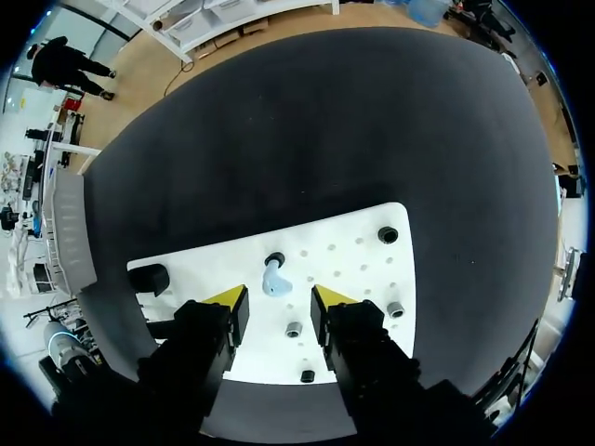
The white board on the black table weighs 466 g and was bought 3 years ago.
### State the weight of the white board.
The white board weighs 466 g.

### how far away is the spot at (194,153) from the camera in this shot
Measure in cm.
16.0 cm.

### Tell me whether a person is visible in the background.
Yes, someone in dark clothing is visible in the background.

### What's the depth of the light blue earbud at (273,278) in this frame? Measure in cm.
11.0 cm.

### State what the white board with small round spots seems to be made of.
Possibly plastic or painted wood

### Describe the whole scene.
A dark gripper with yellow-marked fingers reaches over a white board with rounded corners on a black tabletop. The board holds several small dark and grey cylindrical pieces and a pale blue object with a rounded end. Around the table is a bright room with a tan floor, shelving, equipment and a person in dark clothes.

